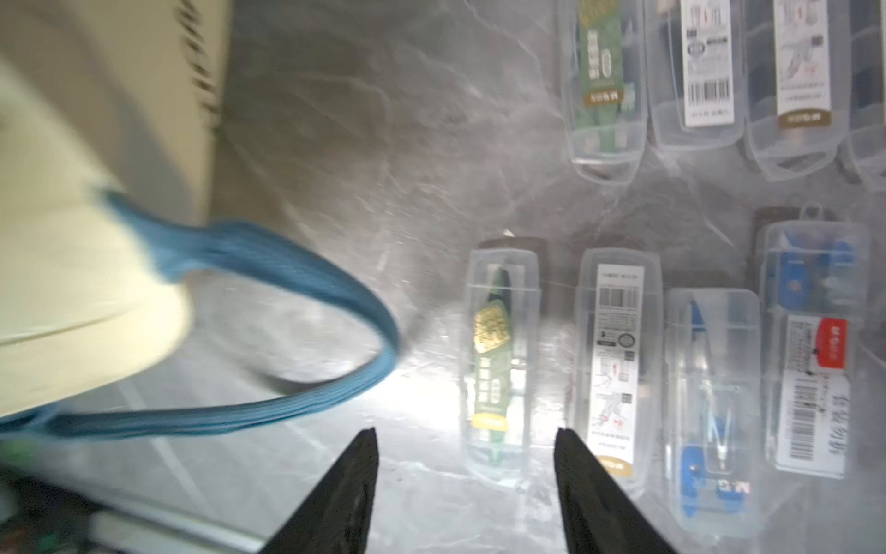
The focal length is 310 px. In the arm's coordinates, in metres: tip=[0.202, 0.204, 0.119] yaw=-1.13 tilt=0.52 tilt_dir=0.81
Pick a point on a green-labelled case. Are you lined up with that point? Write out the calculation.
Green-labelled case: pixel (498, 364)
Going straight down, the gripper lands at: (491, 358)
Gap right in the picture ~ 0.005 m
Gap up in the picture ~ -0.003 m
Picture right, in the arm's axes = (cos(yaw), sin(yaw)) = (cos(-1.13), sin(-1.13)) = (0.427, -0.904)
Picture up, in the arm's axes = (-sin(yaw), cos(yaw)) = (0.904, 0.427)
Move = gap right * picture right + gap up * picture up = 0.005 * (0.427, -0.904) + (-0.003) * (0.904, 0.427) = (-0.001, -0.006) m
Goal = tip + move = (0.202, 0.204) + (-0.001, -0.006) = (0.201, 0.198) m
Length of the move = sqrt((-0.001)**2 + (-0.006)**2) = 0.006 m
Lined up (within 0.02 m)? 0.006 < 0.02, so yes
